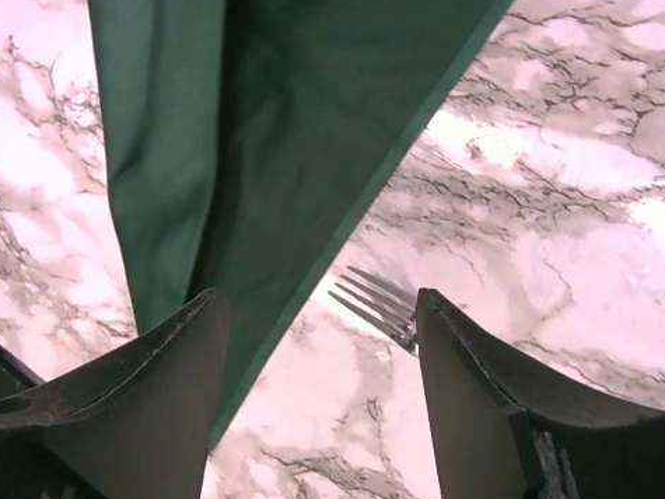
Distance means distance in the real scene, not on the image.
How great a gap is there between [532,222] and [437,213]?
0.049 metres

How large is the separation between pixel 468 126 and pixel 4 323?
0.377 meters

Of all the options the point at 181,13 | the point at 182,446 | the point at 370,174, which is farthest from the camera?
the point at 181,13

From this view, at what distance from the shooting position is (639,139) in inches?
9.95

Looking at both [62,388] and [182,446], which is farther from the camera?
[182,446]

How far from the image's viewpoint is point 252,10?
0.330m

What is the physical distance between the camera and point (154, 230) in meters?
0.364

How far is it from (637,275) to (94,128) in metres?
0.352

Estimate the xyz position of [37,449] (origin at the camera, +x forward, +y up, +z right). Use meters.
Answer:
(0.059, -0.021, -0.031)

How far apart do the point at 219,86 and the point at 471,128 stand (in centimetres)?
15.5

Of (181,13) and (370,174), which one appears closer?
(370,174)

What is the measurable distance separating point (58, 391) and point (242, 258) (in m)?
0.255

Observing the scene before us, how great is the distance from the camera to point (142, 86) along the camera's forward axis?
0.355 meters

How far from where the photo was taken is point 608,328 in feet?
0.859

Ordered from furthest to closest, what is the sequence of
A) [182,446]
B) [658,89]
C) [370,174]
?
[370,174]
[658,89]
[182,446]

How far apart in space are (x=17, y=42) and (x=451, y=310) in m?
0.432

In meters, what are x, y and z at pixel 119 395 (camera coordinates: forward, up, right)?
(0.081, -0.021, -0.031)

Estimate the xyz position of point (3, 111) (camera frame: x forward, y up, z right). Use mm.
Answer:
(424, 107, -255)

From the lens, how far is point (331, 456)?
12.71 inches

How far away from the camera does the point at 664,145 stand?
24.9cm

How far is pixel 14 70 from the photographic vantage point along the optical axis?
41.8cm

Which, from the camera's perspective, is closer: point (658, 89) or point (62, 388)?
point (62, 388)

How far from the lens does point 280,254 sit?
0.328 metres
